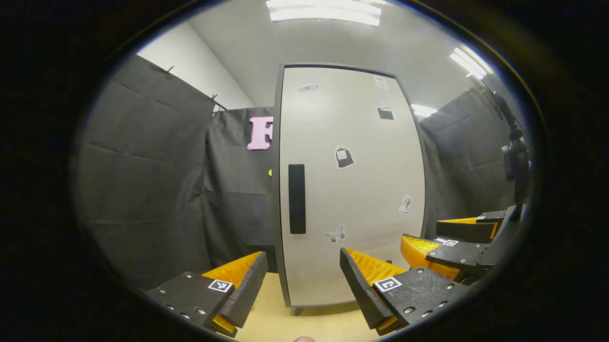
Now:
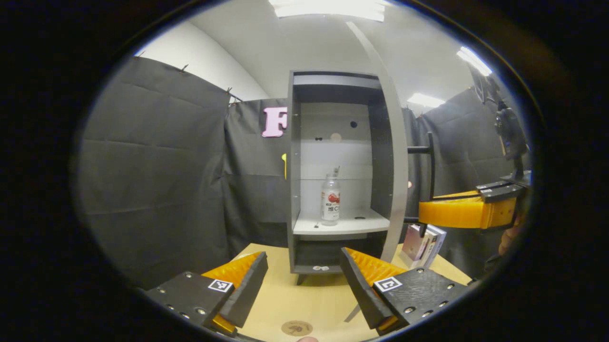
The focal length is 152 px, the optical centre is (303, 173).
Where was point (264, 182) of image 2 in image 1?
[248, 200]
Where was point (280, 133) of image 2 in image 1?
[267, 145]
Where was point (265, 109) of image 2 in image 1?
[251, 119]
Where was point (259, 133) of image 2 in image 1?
[243, 146]
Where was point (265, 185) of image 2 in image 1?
[249, 203]
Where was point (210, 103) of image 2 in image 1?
[192, 109]
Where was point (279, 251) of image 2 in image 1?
[268, 276]
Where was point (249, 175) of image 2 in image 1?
[232, 192]
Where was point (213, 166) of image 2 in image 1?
[192, 182]
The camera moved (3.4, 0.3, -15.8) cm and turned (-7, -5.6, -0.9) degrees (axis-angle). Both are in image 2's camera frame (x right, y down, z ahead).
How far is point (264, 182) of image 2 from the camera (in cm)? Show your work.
Same point in image 1: (248, 200)
Lens distortion: small
With the camera's turn undone = (248, 200) rotated by (7, 5.6, 0.9) degrees = (265, 180)
Parallax in y = 180 − 182 = -2 px, too small to triangulate
Estimated depth ≈ 133.8 cm
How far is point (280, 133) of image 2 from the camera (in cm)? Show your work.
Same point in image 1: (267, 145)
Lens distortion: too large to triangulate
Estimated depth ≈ 150.1 cm
